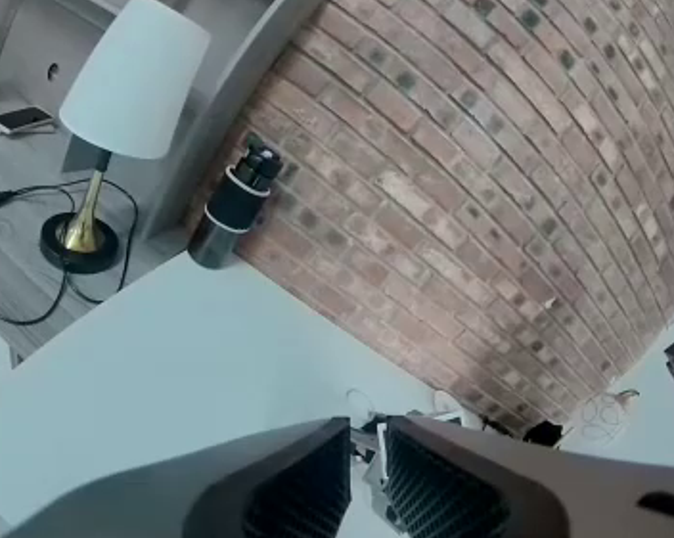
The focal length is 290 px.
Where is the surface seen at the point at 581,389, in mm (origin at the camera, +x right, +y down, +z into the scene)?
(823, 411, 739)

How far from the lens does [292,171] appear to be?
0.59 metres

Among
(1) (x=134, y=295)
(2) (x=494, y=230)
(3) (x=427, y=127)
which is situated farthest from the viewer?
(2) (x=494, y=230)

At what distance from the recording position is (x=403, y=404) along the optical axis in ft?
2.05

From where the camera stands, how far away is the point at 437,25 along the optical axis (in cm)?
45.6

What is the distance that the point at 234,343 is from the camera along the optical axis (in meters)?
0.47

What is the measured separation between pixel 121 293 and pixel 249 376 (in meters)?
0.23

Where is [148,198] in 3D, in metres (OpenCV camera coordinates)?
(-0.424, -0.160, 0.592)

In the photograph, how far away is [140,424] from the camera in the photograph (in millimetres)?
274

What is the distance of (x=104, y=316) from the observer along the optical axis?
338 mm

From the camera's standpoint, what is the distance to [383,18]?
463 millimetres

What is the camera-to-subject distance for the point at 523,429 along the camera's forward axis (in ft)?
2.69

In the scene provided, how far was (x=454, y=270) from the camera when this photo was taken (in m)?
0.64

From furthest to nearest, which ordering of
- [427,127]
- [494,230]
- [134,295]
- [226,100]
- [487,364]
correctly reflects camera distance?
[487,364] > [494,230] > [427,127] > [226,100] > [134,295]

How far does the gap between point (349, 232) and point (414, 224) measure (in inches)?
5.61

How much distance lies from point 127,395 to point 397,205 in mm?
560

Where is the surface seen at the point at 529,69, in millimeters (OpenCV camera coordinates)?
(388, -422, 459)

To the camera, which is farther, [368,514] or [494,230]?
[494,230]

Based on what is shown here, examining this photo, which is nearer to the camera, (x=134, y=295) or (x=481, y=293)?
(x=134, y=295)

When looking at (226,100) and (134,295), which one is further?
(226,100)

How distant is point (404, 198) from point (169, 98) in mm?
453

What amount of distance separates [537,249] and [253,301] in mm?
654

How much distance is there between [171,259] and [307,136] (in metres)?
0.36
